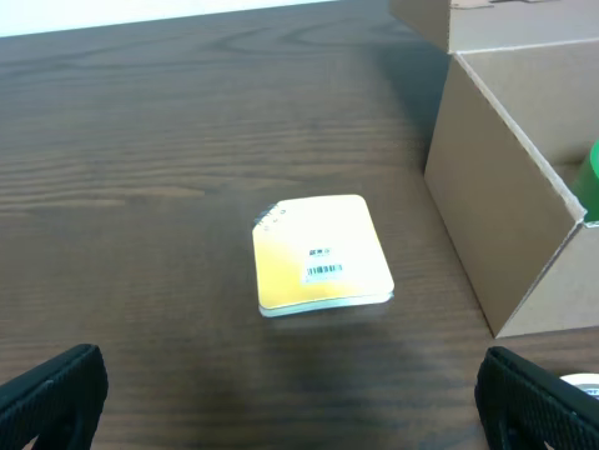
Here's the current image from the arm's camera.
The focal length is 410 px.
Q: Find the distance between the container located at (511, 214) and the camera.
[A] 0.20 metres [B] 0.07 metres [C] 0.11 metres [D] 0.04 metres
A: [A] 0.20 metres
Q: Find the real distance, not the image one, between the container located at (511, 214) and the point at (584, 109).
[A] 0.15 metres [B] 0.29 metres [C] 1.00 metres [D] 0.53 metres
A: [A] 0.15 metres
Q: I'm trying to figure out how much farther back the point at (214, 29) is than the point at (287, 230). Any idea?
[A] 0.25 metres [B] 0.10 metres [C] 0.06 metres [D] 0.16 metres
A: [A] 0.25 metres
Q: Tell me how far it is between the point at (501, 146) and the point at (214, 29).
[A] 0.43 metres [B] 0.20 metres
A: [A] 0.43 metres
